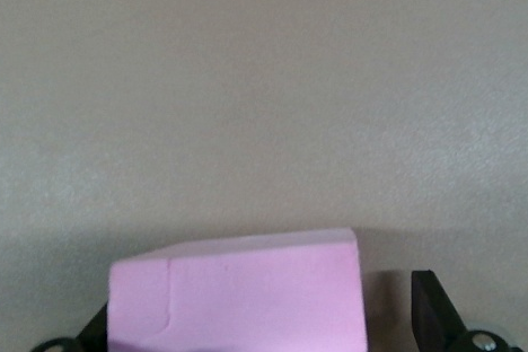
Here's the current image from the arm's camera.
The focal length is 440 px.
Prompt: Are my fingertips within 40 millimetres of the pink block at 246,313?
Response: No

